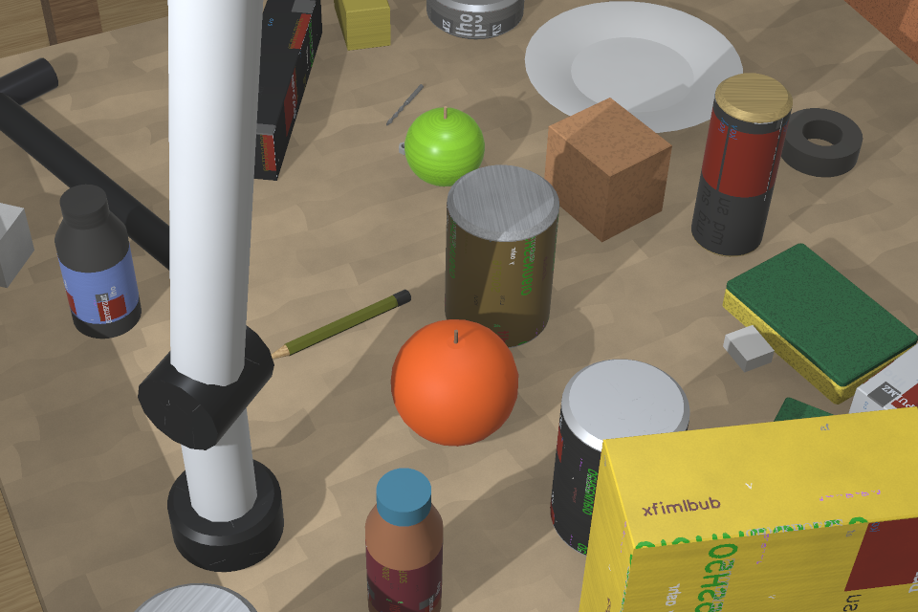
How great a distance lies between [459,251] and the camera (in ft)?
3.242

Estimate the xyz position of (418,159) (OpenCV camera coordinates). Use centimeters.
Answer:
(-3.0, -11.0, 112.7)

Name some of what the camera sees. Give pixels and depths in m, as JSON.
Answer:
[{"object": "block", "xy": [363, 23], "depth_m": 1.261}, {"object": "sponge", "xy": [818, 320], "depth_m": 1.032}]

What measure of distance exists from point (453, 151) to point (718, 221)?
0.201 meters

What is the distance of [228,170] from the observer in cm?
68.5

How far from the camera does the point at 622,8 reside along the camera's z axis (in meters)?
1.307

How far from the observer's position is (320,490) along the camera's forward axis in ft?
3.129

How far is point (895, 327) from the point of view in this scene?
3.378 ft

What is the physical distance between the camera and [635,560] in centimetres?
66.4

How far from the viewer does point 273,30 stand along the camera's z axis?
121.8cm

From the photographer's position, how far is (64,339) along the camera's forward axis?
103.9cm

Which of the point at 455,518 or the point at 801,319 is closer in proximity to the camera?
the point at 455,518

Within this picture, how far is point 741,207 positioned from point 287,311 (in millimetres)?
330

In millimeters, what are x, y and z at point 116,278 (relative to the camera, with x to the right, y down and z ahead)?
(-229, -18, 1007)

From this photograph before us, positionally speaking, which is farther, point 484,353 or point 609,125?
point 609,125

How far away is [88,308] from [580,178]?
1.191ft

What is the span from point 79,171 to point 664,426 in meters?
0.511

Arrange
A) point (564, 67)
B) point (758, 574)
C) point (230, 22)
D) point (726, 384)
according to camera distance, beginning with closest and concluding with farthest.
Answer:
point (230, 22) < point (758, 574) < point (726, 384) < point (564, 67)
